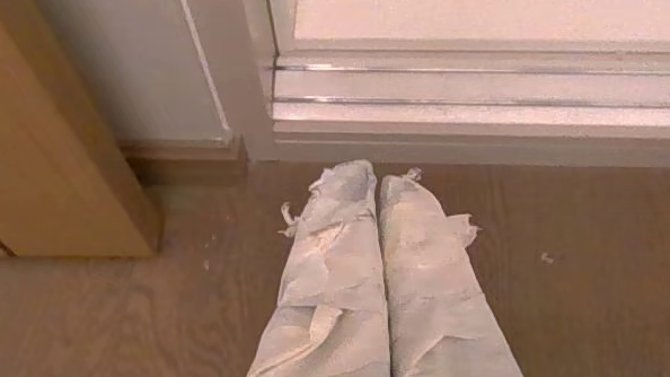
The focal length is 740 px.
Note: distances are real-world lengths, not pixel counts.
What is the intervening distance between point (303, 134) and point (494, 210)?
210 mm

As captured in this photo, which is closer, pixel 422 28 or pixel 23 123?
pixel 23 123

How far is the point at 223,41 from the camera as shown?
2.039 ft

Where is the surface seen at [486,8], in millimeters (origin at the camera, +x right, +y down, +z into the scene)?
(159, -188, 786)

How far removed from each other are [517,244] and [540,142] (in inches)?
4.29

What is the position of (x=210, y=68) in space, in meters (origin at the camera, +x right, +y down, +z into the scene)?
(-0.111, -0.106, 0.649)

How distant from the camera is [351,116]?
74.7 cm

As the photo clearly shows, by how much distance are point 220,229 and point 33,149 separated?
24.7 centimetres

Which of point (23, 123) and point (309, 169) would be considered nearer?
point (23, 123)

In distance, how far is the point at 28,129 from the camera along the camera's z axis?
0.52 m

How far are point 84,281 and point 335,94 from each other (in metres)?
0.32

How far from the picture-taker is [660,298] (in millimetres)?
704

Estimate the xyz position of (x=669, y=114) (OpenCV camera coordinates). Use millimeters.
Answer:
(329, -72, 738)

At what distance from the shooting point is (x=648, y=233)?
0.74 meters

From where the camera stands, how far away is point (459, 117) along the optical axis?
2.441 ft

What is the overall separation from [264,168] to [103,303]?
0.22 metres

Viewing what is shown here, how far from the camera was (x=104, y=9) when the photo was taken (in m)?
0.57

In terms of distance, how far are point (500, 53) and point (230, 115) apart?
0.28 metres

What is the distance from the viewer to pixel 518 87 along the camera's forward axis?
75.3 cm

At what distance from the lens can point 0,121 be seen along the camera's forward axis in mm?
516

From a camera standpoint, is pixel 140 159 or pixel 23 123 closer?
pixel 23 123
